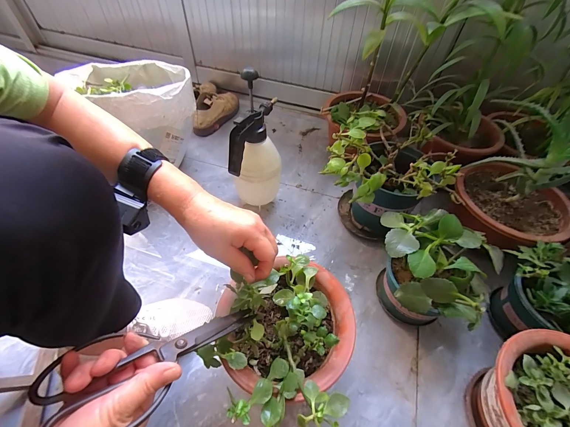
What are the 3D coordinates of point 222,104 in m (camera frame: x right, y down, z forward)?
(-0.211, -0.370, 0.916)

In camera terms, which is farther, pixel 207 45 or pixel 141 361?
pixel 207 45

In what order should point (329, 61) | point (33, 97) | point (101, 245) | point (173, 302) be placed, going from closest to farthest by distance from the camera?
point (101, 245), point (33, 97), point (173, 302), point (329, 61)

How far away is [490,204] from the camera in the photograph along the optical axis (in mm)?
587

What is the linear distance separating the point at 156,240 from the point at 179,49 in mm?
808

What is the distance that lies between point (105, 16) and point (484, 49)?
131.1 centimetres

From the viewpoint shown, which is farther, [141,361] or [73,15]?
[73,15]

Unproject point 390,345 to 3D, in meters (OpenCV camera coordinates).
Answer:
(0.197, 0.246, 0.506)

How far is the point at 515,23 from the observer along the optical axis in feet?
1.609

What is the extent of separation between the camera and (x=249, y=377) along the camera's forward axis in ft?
1.145

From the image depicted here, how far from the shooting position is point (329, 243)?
643 mm

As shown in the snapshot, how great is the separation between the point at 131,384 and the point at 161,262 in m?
0.406

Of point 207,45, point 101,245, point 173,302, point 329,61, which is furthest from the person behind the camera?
point 329,61

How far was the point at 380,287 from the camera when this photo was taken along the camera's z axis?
0.571m

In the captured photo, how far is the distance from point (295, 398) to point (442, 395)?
29.9 centimetres

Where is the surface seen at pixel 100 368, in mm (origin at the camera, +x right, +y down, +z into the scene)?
(-157, 131, 230)

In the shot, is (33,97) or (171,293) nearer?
(33,97)

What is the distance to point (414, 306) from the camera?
0.429 meters

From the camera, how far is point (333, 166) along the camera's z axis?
1.627 feet

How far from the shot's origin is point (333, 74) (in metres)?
1.229

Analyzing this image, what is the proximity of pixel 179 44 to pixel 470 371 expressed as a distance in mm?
1296

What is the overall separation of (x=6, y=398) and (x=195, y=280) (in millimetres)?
325

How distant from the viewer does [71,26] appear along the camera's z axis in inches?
43.95
